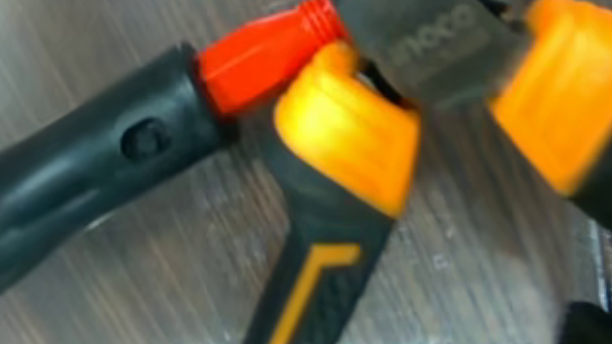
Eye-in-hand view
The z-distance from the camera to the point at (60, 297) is 12.6 centimeters.
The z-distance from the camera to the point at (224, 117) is 9.1 centimeters.
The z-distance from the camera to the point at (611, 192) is 7.9 centimeters.
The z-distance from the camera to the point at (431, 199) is 11.4 centimeters.
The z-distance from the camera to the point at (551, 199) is 11.2 centimeters.
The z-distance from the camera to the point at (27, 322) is 12.9 centimeters.
